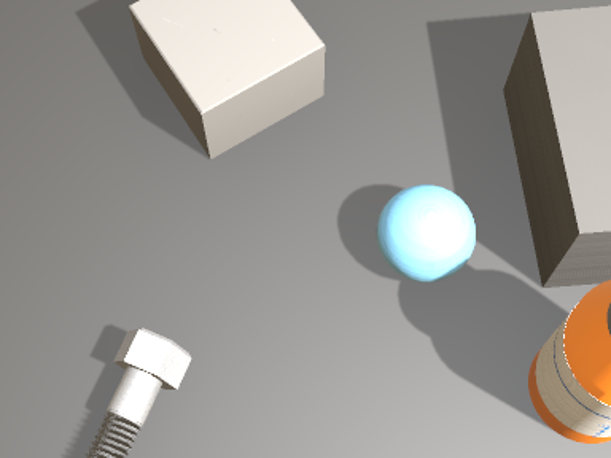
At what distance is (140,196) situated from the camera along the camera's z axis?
0.441 meters

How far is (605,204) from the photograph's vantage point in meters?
0.372

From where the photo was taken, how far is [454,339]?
0.418 meters

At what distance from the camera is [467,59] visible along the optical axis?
466 millimetres

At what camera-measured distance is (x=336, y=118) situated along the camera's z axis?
1.494 feet

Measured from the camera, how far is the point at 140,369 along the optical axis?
390 millimetres

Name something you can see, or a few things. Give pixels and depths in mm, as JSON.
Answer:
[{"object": "box", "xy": [229, 50], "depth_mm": 417}, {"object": "bolt", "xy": [134, 398], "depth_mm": 388}, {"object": "ball", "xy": [425, 232], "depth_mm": 394}, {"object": "block", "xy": [602, 145], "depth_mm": 381}]

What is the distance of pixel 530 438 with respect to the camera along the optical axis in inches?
15.89
